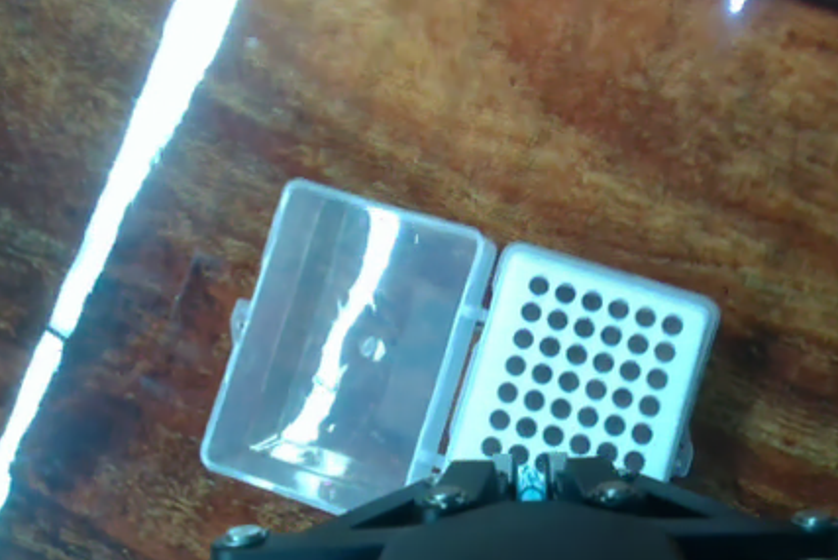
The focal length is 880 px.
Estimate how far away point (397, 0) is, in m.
0.40
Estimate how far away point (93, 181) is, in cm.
39.8
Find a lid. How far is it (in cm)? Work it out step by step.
Location: (340, 380)
Opposite edges: (304, 502), (398, 209)
Size in pixels = sqrt((398 - 304)^2 + (502 - 209)^2) = 308 px
Actual size: about 13.2 cm
Distance = focal length * actual size / size in pixels = 880 * 13.2 / 308 = 37.7 cm
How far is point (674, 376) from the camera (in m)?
0.33
